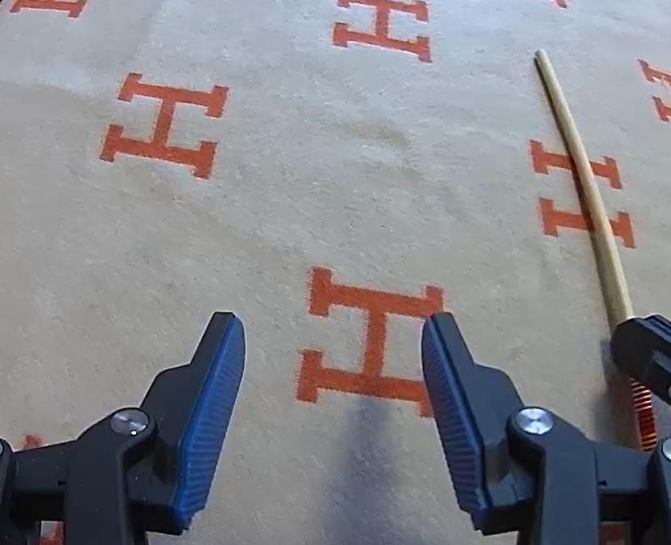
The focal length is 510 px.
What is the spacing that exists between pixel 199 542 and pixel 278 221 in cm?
11.2

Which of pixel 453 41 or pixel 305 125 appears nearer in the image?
pixel 305 125

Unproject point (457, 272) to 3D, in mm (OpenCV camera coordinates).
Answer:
(43, 1, 176)

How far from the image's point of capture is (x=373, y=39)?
21.2 cm

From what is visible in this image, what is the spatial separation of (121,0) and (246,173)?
4.85 inches

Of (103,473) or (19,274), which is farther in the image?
(19,274)

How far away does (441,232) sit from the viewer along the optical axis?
182 mm

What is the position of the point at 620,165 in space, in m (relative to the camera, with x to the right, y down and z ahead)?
(0.131, -0.044, 0.202)

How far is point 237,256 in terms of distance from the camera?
0.170m

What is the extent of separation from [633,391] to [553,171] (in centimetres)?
9.7

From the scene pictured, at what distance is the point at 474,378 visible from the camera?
97 millimetres

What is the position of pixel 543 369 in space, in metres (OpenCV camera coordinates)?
(0.073, 0.036, 0.167)

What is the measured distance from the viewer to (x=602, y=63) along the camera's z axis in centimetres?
22.6

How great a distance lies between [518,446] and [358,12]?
207mm

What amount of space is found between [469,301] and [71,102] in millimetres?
178

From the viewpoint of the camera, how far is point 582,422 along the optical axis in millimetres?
161

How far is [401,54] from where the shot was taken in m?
0.210

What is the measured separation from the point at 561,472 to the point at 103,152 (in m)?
0.182

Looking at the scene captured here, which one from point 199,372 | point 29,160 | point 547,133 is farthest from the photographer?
point 547,133

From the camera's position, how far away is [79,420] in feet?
0.473

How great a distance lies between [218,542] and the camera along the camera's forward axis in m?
0.137

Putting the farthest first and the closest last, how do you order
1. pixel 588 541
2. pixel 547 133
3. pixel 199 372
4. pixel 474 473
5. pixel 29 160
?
1. pixel 547 133
2. pixel 29 160
3. pixel 199 372
4. pixel 474 473
5. pixel 588 541
